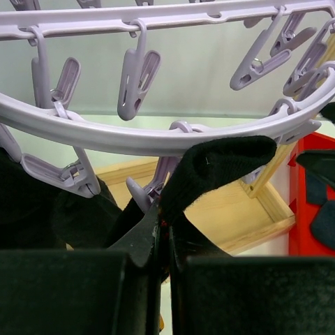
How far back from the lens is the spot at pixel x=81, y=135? 4.8in
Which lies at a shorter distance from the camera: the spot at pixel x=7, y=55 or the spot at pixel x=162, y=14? the spot at pixel x=162, y=14
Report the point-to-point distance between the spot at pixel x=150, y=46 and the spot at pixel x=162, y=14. 18.8in
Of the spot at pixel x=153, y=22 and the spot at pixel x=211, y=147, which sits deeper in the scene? the spot at pixel x=153, y=22
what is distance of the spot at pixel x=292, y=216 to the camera 20.8in
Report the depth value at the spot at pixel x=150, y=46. 24.6in
